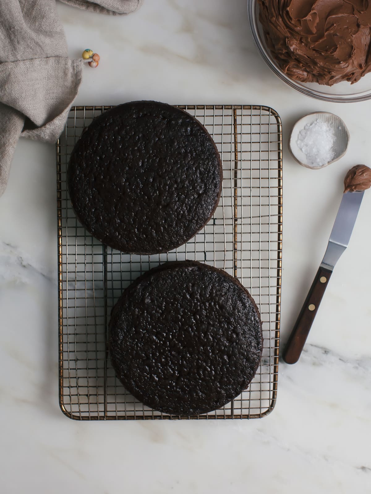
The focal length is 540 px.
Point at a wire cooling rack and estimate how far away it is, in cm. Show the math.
Pixel: (212, 246)
Opposite edges: (66, 414), (279, 117)
Size in the image = √((279 - 66)² + (414 - 117)²) = 365 px
Actual size ≈ 36.9 cm
Depth = focal length · actual size / size in the image = 540 · 36.9 / 365 = 54.6 cm
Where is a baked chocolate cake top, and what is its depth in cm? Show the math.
Pixel: (145, 177)
Opposite edges: (76, 214), (211, 141)
Size in the image = √((211 - 76)² + (214 - 141)²) = 153 px
Actual size ≈ 14.2 cm
Depth = focal length · actual size / size in the image = 540 · 14.2 / 153 = 50.1 cm
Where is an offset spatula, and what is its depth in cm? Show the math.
Pixel: (324, 274)
Opposite edges: (288, 363), (356, 192)
Size in the image = √((356 - 288)² + (363 - 192)²) = 184 px
Actual size ≈ 18.4 cm
Depth = focal length · actual size / size in the image = 540 · 18.4 / 184 = 54.0 cm
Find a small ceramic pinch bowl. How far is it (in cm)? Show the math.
Pixel: (337, 140)
Opposite edges: (289, 150), (346, 127)
Size in the image = √((346 - 289)² + (150 - 127)²) = 61 px
Actual size ≈ 6.1 cm
Depth = focal length · actual size / size in the image = 540 · 6.1 / 61 = 54.0 cm
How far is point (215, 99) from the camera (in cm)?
54.9
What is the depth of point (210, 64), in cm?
54.8
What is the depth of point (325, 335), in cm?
56.6
